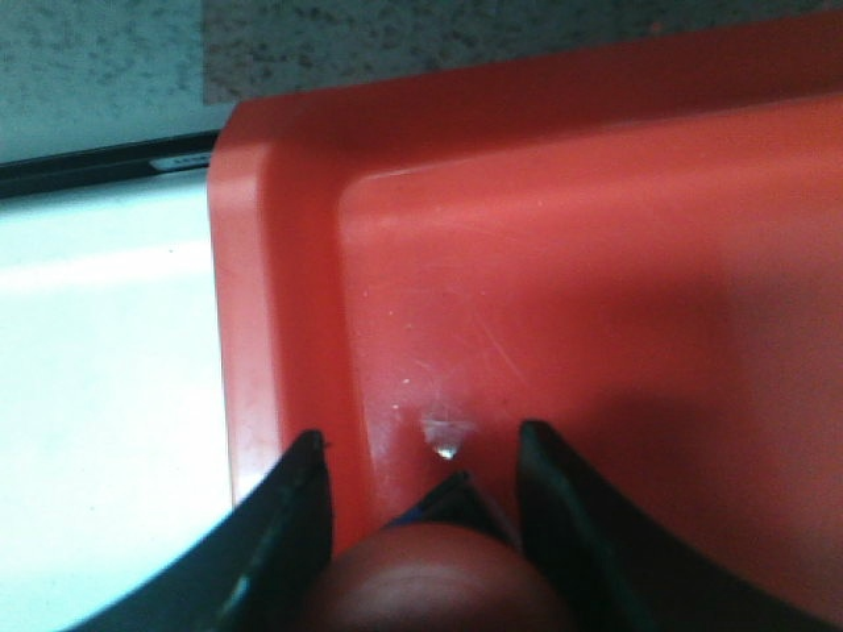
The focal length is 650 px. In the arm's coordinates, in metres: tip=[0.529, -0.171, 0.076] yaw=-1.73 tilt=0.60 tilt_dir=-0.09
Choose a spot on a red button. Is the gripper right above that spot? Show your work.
Red button: at (435, 579)
Going straight down, the gripper lands at: (442, 473)
Error right in the image ~ 0.002 m
Error up in the image ~ -0.012 m
Image right, in the arm's axes = (cos(yaw), sin(yaw)) = (cos(-1.73), sin(-1.73)) = (-0.159, -0.987)
Image up, in the arm's axes = (-sin(yaw), cos(yaw)) = (0.987, -0.159)
Move = error right * image right + error up * image up = 0.002 * (-0.159, -0.987) + (-0.012) * (0.987, -0.159) = (-0.012, 0.000) m
Target = tip + move = (0.529, -0.171) + (-0.012, 0.000) = (0.517, -0.171) m
Distance to move = sqrt((-0.012)**2 + 0.000**2) = 0.012 m
Lined up (within 0.02 m)? 0.012 < 0.02, so yes
